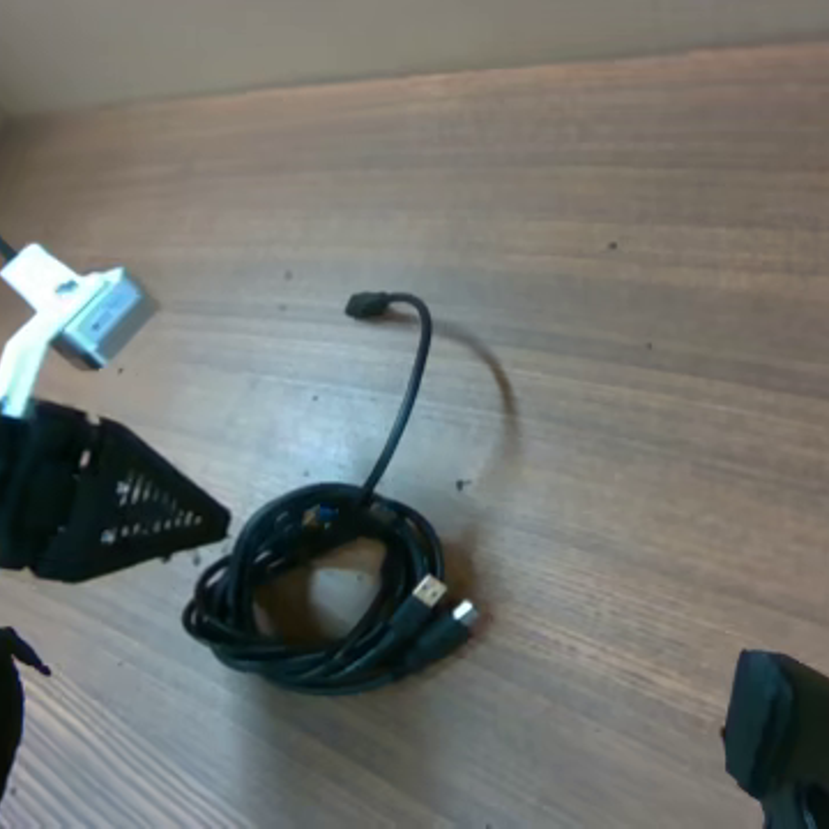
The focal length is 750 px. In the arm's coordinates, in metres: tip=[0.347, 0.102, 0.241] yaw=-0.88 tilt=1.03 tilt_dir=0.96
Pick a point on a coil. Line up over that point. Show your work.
Coil: at (351, 659)
Where the gripper would land: (650, 805)
Gap right in the image: about -0.124 m
Gap up in the image: about 0.064 m
Image right, in the arm's axes = (cos(yaw), sin(yaw)) = (cos(-0.88), sin(-0.88)) = (0.637, -0.771)
Image up, in the arm's axes = (-sin(yaw), cos(yaw)) = (0.771, 0.637)
Move = gap right * image right + gap up * image up = -0.124 * (0.637, -0.771) + 0.064 * (0.771, 0.637) = (-0.030, 0.136) m
Target = tip + move = (0.347, 0.102) + (-0.030, 0.136) = (0.317, 0.238) m
Length of the move = sqrt((-0.030)^2 + 0.136^2) = 0.139 m
Lined up to begin with (within 0.02 m)? 0.139 >= 0.02, so no
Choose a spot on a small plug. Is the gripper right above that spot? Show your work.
Small plug: at (367, 305)
Where the gripper would land: (650, 805)
Gap right in the image: about -0.127 m
Gap up in the image: about 0.288 m
Image right, in the arm's axes = (cos(yaw), sin(yaw)) = (cos(-0.88), sin(-0.88)) = (0.637, -0.771)
Image up, in the arm's axes = (-sin(yaw), cos(yaw)) = (0.771, 0.637)
Move = gap right * image right + gap up * image up = -0.127 * (0.637, -0.771) + 0.288 * (0.771, 0.637) = (0.141, 0.281) m
Target = tip + move = (0.347, 0.102) + (0.141, 0.281) = (0.488, 0.383) m
Length of the move = sqrt(0.141^2 + 0.281^2) = 0.314 m
Lined up (within 0.02 m)? 0.314 >= 0.02, so no
